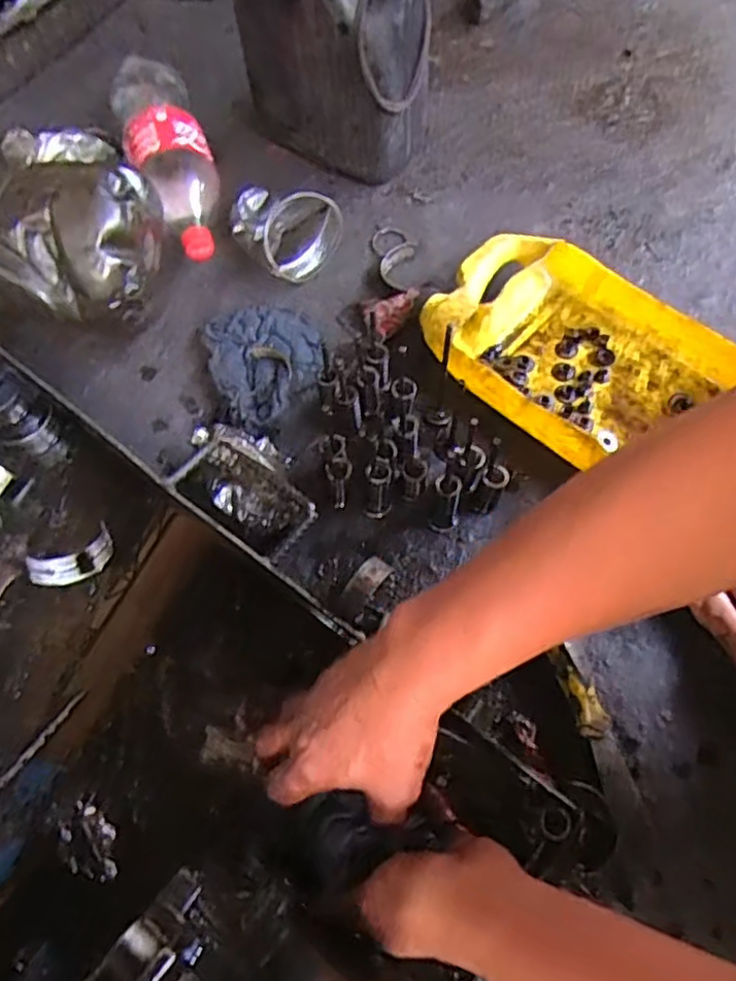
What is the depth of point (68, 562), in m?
0.591
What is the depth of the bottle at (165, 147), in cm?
77.6
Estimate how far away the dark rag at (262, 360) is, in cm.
70.4
